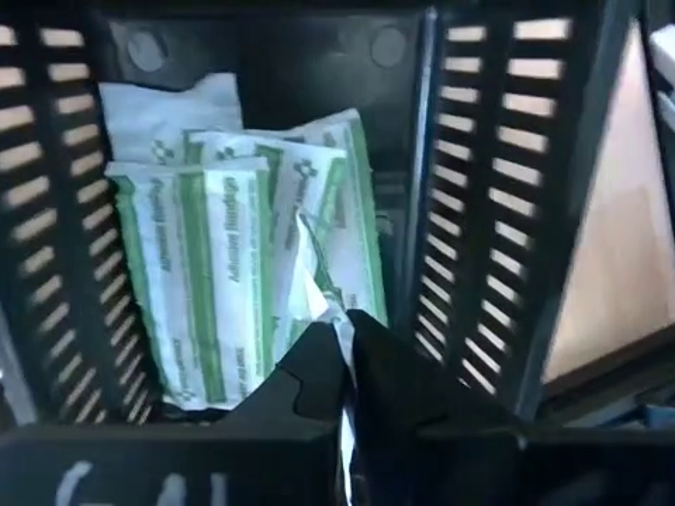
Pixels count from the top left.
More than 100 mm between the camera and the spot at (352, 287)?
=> Yes.
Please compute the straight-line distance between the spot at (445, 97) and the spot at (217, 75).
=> 61 mm.
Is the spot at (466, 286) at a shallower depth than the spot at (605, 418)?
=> Yes.
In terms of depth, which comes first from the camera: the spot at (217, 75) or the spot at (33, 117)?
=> The spot at (33, 117).
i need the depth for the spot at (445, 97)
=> 126 mm.
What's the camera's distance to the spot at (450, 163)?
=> 129 mm.
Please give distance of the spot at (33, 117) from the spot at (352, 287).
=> 98 mm.
